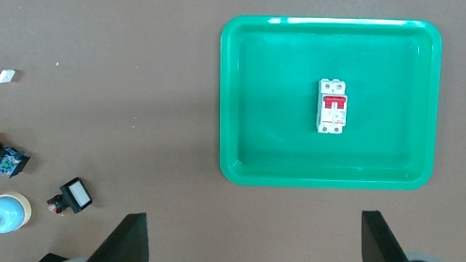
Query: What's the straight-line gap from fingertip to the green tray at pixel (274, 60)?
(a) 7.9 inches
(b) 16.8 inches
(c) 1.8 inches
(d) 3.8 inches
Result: (b)
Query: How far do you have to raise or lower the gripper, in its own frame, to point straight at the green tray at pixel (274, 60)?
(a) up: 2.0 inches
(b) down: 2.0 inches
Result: (a)
